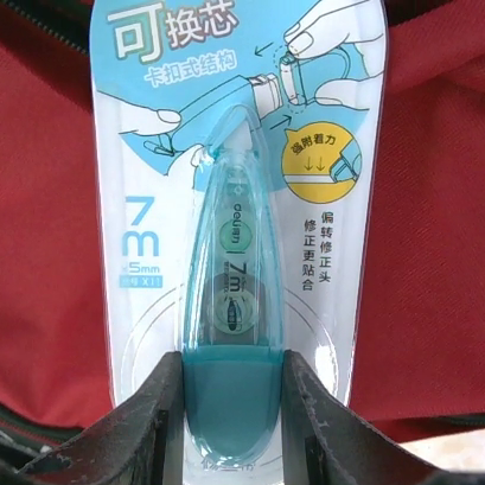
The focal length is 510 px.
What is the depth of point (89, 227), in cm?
19.8
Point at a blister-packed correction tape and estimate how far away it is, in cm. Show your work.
Location: (231, 325)
Endpoints: (230, 465), (237, 108)
Size in the image = sqrt((237 - 230)^2 + (465 - 108)^2) = 357 px
Real size ≈ 9.6 cm
Distance = focal length * real size / size in the image = 510 * 9.6 / 357 = 13.7 cm
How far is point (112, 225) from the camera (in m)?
0.15
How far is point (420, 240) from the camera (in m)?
0.17
